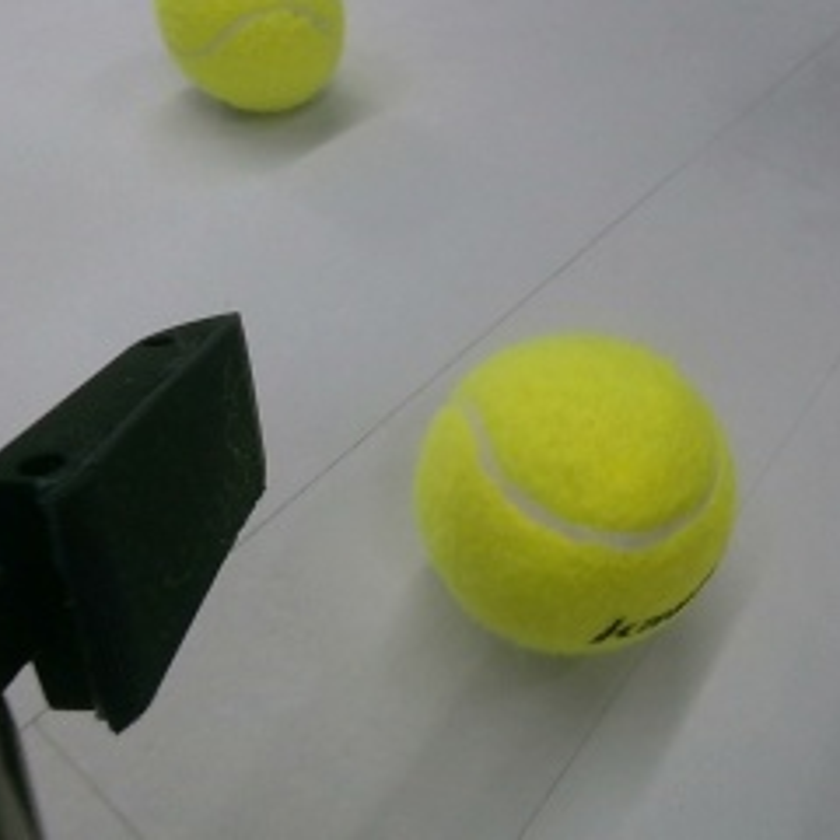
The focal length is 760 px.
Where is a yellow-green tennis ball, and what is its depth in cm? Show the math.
Location: (257, 47)
Edge pixels: (173, 56), (337, 56)
Size in the image = 337 - 173 = 164 px
True size ~ 5.7 cm
Distance from the camera = focal length * true size / size in the image = 760 * 5.7 / 164 = 26.4 cm
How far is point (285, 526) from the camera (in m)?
0.187
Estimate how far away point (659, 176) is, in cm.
30.1
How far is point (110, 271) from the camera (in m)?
0.236
